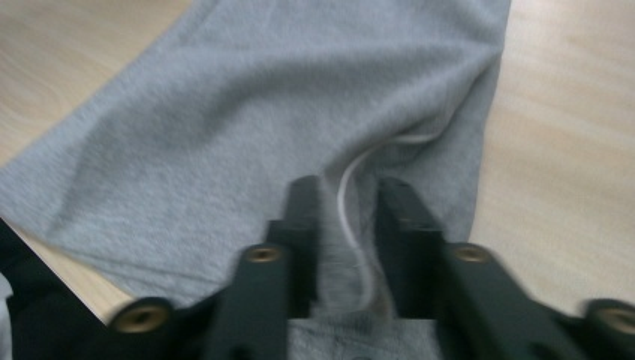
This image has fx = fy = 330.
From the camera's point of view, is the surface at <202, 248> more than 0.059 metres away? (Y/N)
Y

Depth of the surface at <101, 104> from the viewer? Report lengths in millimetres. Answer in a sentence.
The surface at <101, 104> is at a depth of 201 millimetres.

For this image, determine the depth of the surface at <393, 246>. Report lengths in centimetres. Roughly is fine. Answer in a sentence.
From the viewpoint of this photo, the surface at <393, 246> is 8 centimetres away.

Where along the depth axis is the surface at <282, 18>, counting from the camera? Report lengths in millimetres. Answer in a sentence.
From the viewpoint of this photo, the surface at <282, 18> is 223 millimetres away.

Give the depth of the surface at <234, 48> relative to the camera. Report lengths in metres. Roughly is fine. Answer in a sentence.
Seen from the camera, the surface at <234, 48> lies at a depth of 0.21 metres.

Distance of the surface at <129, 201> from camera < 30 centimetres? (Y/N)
Y

